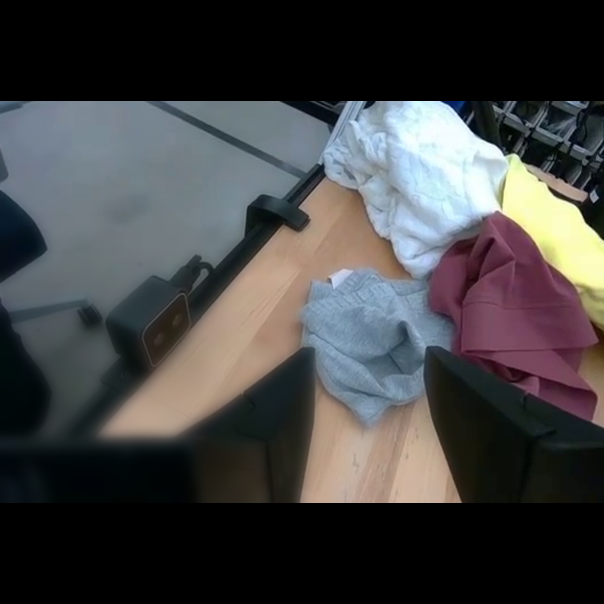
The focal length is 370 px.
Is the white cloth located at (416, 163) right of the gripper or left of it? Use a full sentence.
Relative to the gripper, the white cloth located at (416, 163) is on the right.
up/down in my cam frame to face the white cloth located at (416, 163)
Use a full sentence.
From the wrist cam's viewpoint, getting the tool on the white cloth located at (416, 163) means going up.
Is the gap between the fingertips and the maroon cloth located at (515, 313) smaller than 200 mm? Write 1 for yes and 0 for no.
0
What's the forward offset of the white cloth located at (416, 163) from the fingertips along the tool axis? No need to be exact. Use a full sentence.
Along the gripper's pointing direction, the white cloth located at (416, 163) lies ahead of the fingertips by 311 mm.
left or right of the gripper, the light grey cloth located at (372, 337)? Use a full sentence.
The side of the gripper that the light grey cloth located at (372, 337) is on is the right.
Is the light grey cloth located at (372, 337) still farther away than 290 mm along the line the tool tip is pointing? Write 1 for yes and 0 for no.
0
